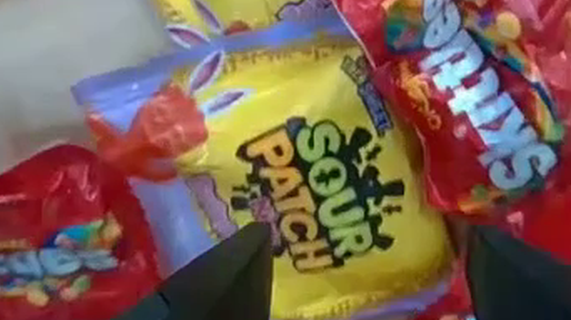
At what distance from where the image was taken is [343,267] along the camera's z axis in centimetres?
13.7

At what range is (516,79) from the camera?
115 millimetres

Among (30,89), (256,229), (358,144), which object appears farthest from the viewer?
(30,89)

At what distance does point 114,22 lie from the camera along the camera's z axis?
0.470 feet

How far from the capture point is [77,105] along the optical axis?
0.149 meters

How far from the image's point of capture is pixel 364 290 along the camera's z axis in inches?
5.57

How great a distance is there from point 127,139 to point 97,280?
38 millimetres

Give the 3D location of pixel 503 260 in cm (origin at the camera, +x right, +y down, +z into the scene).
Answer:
(3.6, 1.6, 8.6)

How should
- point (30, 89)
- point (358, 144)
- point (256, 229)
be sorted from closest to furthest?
point (256, 229) < point (358, 144) < point (30, 89)

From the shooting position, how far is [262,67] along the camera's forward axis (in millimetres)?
132

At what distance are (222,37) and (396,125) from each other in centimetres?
4.8

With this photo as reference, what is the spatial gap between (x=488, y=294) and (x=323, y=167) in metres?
0.051

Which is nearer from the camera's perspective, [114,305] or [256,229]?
[256,229]

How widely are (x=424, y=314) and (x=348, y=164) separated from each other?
4.8 cm

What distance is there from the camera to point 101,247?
0.450 ft

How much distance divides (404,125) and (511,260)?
4.9 cm

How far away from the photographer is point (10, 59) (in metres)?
0.149

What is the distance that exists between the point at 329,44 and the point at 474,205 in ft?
0.169

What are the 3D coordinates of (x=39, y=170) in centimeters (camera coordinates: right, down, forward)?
(-5.6, 0.2, 12.9)

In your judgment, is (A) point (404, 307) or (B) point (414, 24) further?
(A) point (404, 307)

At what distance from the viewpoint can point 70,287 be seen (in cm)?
14.3

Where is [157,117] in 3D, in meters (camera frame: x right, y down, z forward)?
(-0.030, -0.010, 0.133)

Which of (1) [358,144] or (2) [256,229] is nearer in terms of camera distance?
(2) [256,229]
